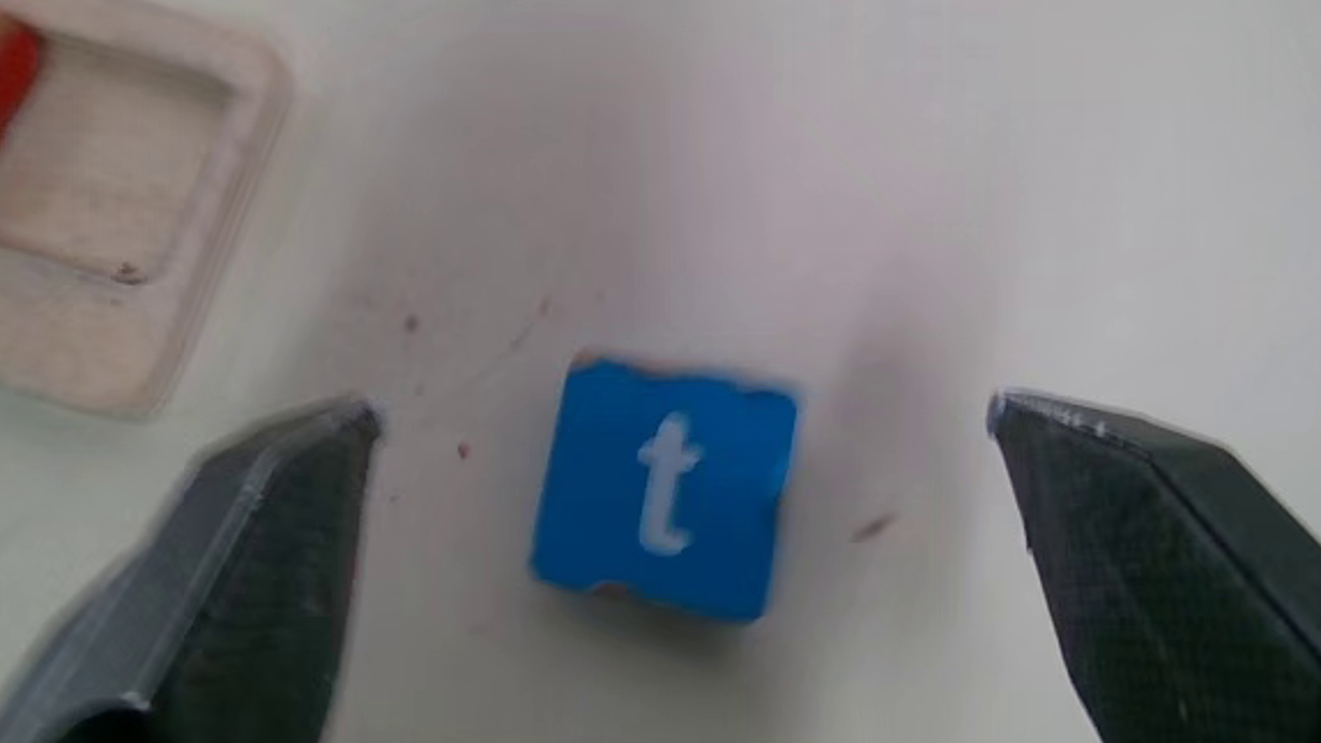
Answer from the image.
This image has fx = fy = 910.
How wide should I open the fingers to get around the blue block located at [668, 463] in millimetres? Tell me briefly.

Side to side, the width of the blue block located at [668, 463] is about 29 mm.

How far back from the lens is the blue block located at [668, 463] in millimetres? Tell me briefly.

From the viewpoint of this photo, the blue block located at [668, 463] is 113 mm away.

